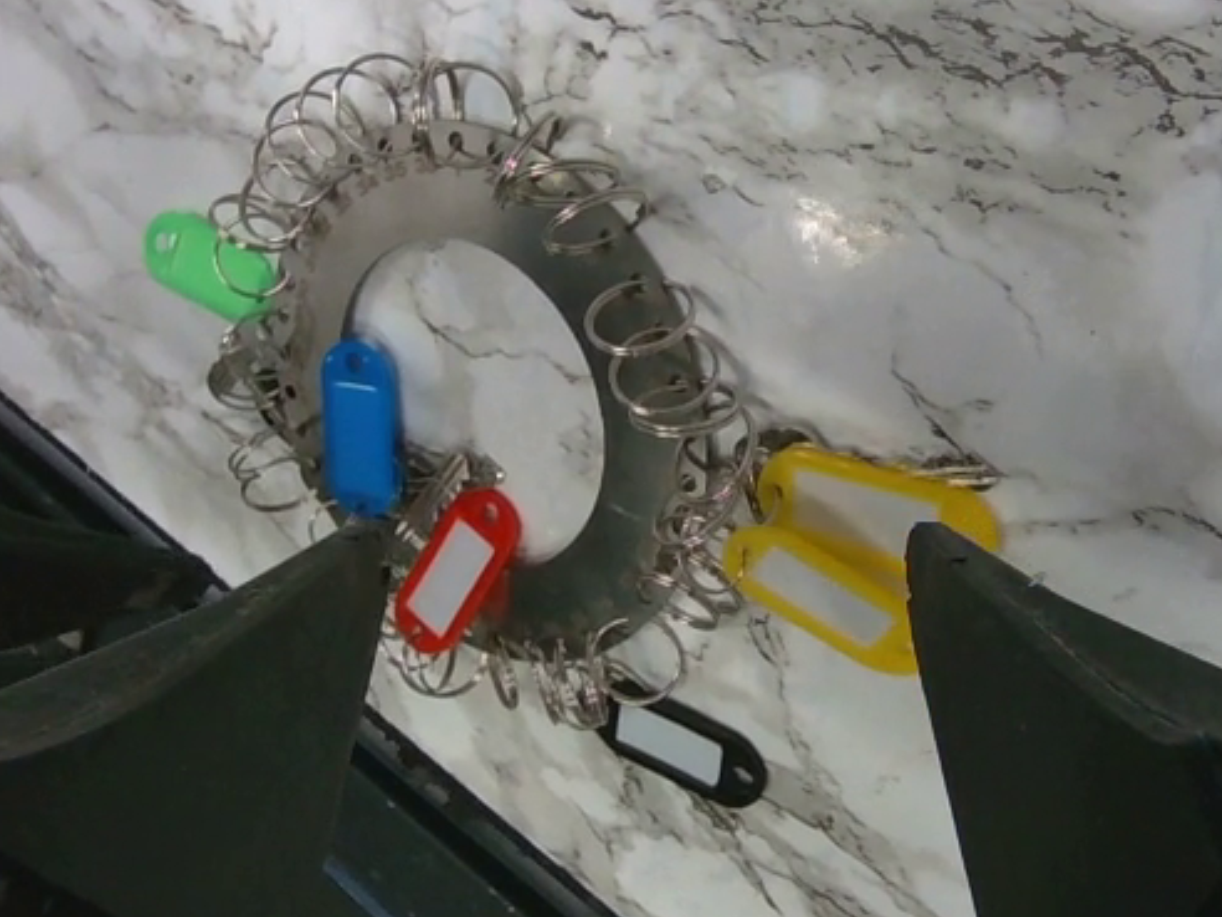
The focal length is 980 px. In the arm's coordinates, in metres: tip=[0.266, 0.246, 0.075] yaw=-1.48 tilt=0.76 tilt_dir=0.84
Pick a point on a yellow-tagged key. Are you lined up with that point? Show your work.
Yellow-tagged key: pixel (858, 510)
Where the gripper would land if lowered vertically: (812, 428)
Offset right in the image ~ 0.011 m
Offset up in the image ~ -0.015 m
Image right, in the arm's axes = (cos(yaw), sin(yaw)) = (cos(-1.48), sin(-1.48)) = (0.091, -0.996)
Image up, in the arm's axes = (-sin(yaw), cos(yaw)) = (0.996, 0.091)
Move = offset right * image right + offset up * image up = 0.011 * (0.091, -0.996) + (-0.015) * (0.996, 0.091) = (-0.014, -0.012) m
New position = tip + move = (0.266, 0.246) + (-0.014, -0.012) = (0.252, 0.234) m
Length of the move = sqrt((-0.014)**2 + (-0.012)**2) = 0.018 m
Lined up (within 0.02 m)? 0.018 < 0.02, so yes
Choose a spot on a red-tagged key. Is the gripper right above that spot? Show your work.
Red-tagged key: pixel (450, 585)
Where the gripper would land if lowered vertically: (812, 428)
Offset right in the image ~ -0.097 m
Offset up in the image ~ -0.059 m
Image right, in the arm's axes = (cos(yaw), sin(yaw)) = (cos(-1.48), sin(-1.48)) = (0.091, -0.996)
Image up, in the arm's axes = (-sin(yaw), cos(yaw)) = (0.996, 0.091)
Move = offset right * image right + offset up * image up = -0.097 * (0.091, -0.996) + (-0.059) * (0.996, 0.091) = (-0.068, 0.091) m
New position = tip + move = (0.266, 0.246) + (-0.068, 0.091) = (0.198, 0.337) m
Length of the move = sqrt((-0.068)**2 + 0.091**2) = 0.114 m
Lined up (within 0.02 m)? 0.114 >= 0.02, so no
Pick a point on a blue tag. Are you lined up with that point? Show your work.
Blue tag: pixel (356, 374)
Where the gripper would land if lowered vertically: (812, 428)
Offset right in the image ~ -0.127 m
Offset up in the image ~ -0.007 m (measured parallel to the ground, though from here the point appears above the landing spot)
Image right, in the arm's axes = (cos(yaw), sin(yaw)) = (cos(-1.48), sin(-1.48)) = (0.091, -0.996)
Image up, in the arm's axes = (-sin(yaw), cos(yaw)) = (0.996, 0.091)
Move = offset right * image right + offset up * image up = -0.127 * (0.091, -0.996) + (-0.007) * (0.996, 0.091) = (-0.019, 0.126) m
New position = tip + move = (0.266, 0.246) + (-0.019, 0.126) = (0.247, 0.372) m
Length of the move = sqrt((-0.019)**2 + 0.126**2) = 0.127 m
Lined up (within 0.02 m)? 0.127 >= 0.02, so no
